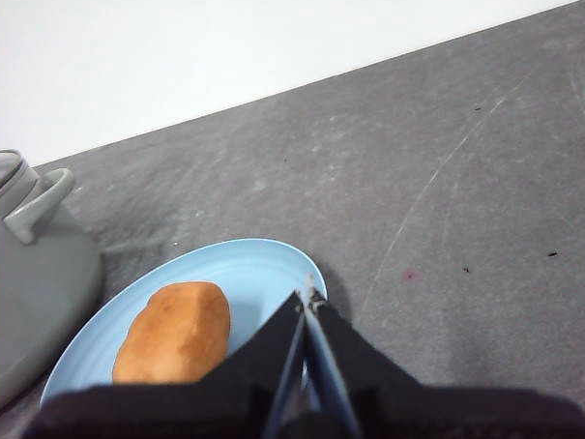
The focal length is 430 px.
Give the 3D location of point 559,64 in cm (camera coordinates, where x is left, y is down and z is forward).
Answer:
(-30.2, -17.6, 48.4)

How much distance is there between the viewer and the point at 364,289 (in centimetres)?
30.5

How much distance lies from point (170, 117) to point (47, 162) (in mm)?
292

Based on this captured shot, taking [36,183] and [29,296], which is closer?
[29,296]

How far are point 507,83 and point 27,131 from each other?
87.4cm

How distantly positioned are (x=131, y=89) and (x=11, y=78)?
22.9 centimetres

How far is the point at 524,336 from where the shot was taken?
0.23 metres

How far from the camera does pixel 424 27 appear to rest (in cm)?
68.7

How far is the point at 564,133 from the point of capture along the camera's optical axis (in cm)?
37.2

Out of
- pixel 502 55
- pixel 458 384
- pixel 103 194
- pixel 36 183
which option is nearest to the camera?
pixel 458 384

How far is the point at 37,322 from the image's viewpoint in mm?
324

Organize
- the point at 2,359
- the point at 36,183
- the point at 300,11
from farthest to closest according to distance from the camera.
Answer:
the point at 300,11
the point at 36,183
the point at 2,359

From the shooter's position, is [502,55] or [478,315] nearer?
[478,315]

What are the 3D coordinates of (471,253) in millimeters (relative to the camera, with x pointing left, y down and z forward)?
(-123, 24, 297)

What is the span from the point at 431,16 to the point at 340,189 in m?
0.42

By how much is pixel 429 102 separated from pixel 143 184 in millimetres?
403

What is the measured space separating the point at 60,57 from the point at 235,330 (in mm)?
714

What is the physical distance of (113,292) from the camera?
417 mm

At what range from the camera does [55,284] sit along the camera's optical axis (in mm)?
341

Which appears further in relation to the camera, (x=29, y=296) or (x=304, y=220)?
(x=304, y=220)

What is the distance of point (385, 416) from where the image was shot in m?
0.05

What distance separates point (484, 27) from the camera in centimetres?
67.6

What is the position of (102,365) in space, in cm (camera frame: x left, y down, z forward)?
(13.6, 10.5, 31.9)
